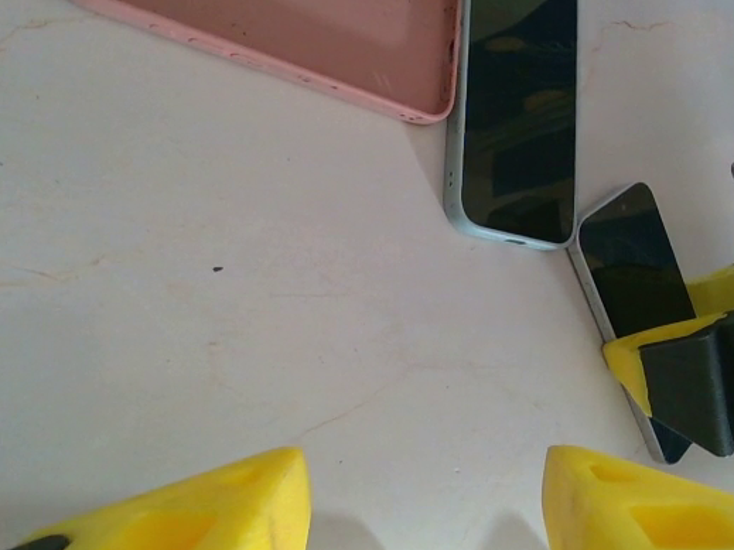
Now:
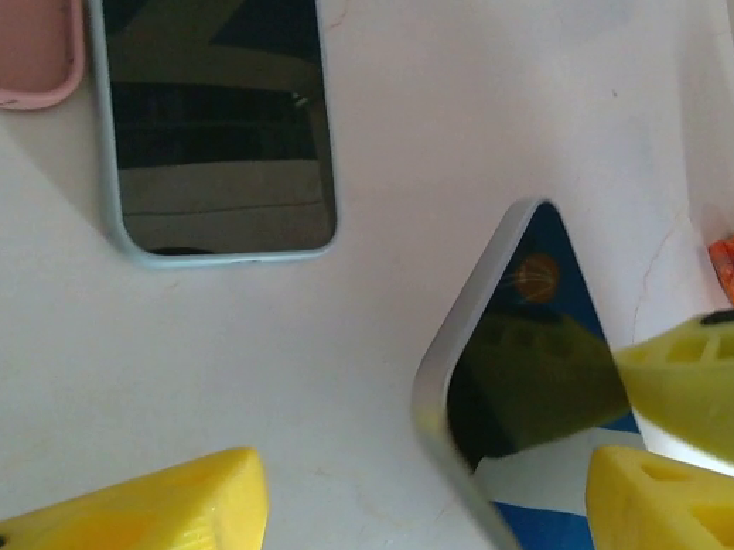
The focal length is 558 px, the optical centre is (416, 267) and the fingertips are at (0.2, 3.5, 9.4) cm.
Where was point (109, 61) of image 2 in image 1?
[467, 98]
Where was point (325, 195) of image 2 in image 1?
[569, 209]
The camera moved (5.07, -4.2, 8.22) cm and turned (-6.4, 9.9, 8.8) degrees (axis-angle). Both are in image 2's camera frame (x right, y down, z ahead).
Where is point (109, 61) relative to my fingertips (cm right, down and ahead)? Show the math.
In image 1: (467, 98)
Lens distortion: small
Without the rotation = (467, 98) rotated by (6.4, -9.9, -8.8) degrees = (338, 28)
Parallax in x = 338 − 109 = 229 px
Pixels from centre = 338 − 416 = -78 px
Depth = (focal length × move right − pixels from centre × move ahead) / parallax = (558 × 5.07 − (-78) × 8.22) / 229 = (2829.06 − (-641.16)) / 229 = 3470.22 / 229 = 15.2 cm
Right of the camera ≈ -8.5 cm
Down from the camera ≈ -5.7 cm
From the fingertips = (right, down, depth) − fingertips = (-8.5, -5.7, 15.2) − (0.2, 3.5, 9.4) = (-8.7, -9.2, 5.8) cm
If I closed now, would that point be between the fingertips? no
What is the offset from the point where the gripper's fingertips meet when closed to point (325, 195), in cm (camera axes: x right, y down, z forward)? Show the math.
In image 1: (569, 209)
Lens distortion: small
Without the rotation = (569, 209) rotated by (6.4, -9.9, -8.8) degrees = (456, 132)
Parallax in x = 456 − 325 = 131 px
Pixels from centre = 456 − 416 = 40 px
Depth = (focal length × move right − pixels from centre × move ahead) / parallax = (558 × 5.07 − 40 × 8.22) / 131 = (2829.06 − 328.8) / 131 = 2500.26 / 131 = 19.1 cm
Right of the camera = (x − centre x) × depth / focal length = (325 − 416) × 19.1 / 558 = -3.1 cm
Down from the camera = (y − centre y) × depth / focal length = (195 − 267) × 19.1 / 558 = -2.5 cm
From the fingertips = (right, down, depth) − fingertips = (-3.1, -2.5, 19.1) − (0.2, 3.5, 9.4) = (-3.3, -6.0, 9.7) cm
If I closed now, would that point be between the fingertips? no
